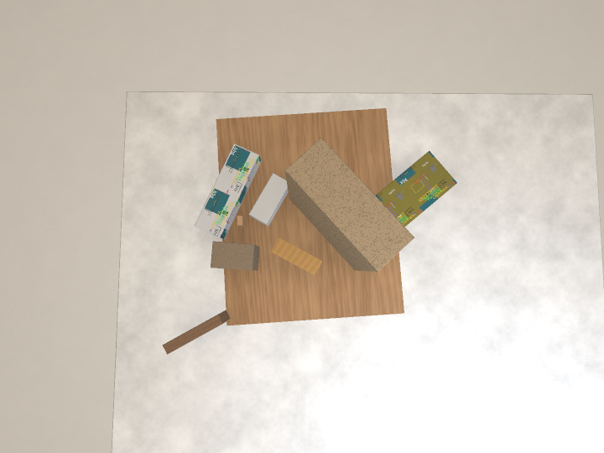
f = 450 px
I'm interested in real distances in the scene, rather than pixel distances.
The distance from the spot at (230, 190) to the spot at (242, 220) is 5 cm.
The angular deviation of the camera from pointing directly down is 5°.
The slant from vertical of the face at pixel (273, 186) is 90°.
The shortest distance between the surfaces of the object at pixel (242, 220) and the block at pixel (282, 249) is 6 cm.
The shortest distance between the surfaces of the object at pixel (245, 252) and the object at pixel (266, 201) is 4 cm.
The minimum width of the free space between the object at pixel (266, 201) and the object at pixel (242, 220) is 1 cm.
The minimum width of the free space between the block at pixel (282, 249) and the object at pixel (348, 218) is 3 cm.
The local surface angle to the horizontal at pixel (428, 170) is 0°.
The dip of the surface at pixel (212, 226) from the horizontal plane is 0°.
